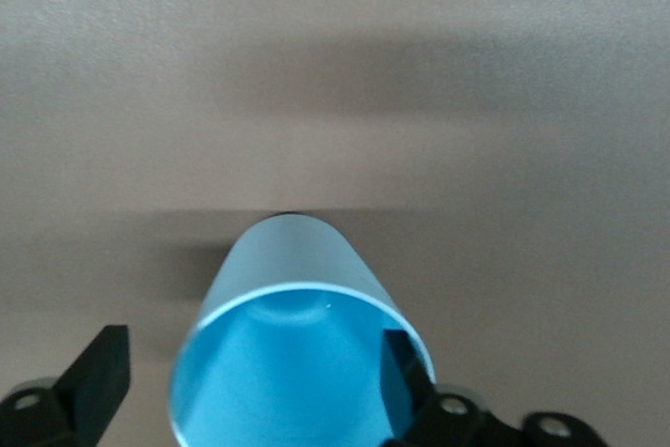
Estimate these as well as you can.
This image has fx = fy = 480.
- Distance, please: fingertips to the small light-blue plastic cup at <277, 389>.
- Roughly 3.1 cm.
